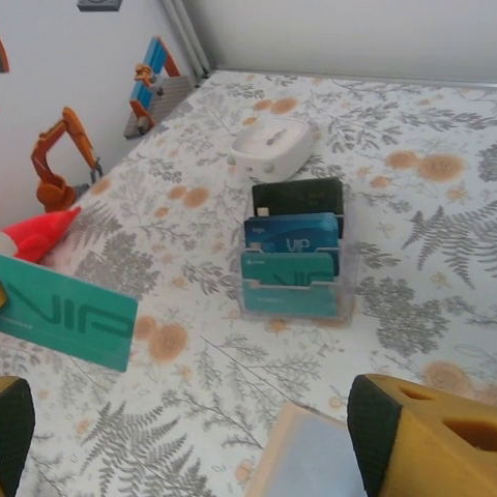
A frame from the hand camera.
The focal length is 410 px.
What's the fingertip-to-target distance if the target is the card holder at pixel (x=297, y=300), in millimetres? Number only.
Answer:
302
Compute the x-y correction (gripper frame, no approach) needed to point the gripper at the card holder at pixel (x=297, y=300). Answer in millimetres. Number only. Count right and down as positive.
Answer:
(100, 139)
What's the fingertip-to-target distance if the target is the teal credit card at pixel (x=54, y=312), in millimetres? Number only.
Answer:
97
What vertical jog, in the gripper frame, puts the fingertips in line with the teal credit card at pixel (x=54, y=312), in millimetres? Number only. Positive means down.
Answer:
28
